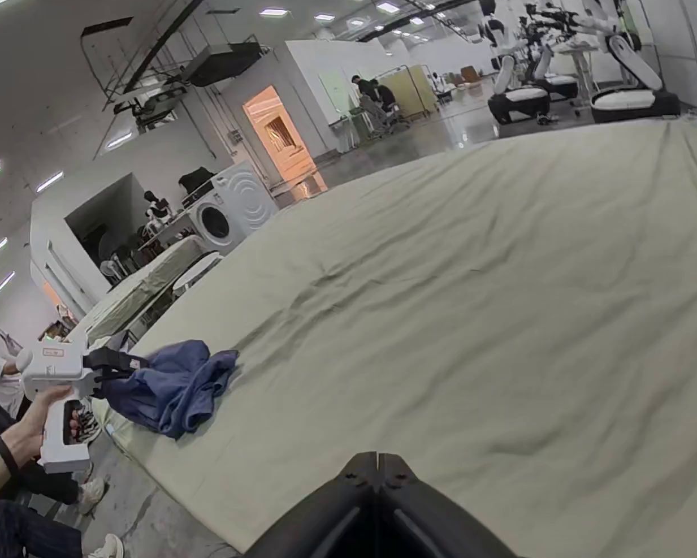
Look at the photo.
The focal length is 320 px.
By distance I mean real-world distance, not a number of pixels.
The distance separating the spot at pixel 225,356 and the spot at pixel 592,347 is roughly 0.459 metres.
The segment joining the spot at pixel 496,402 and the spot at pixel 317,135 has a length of 7.976 metres.
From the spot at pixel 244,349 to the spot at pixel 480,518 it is 0.424 metres.
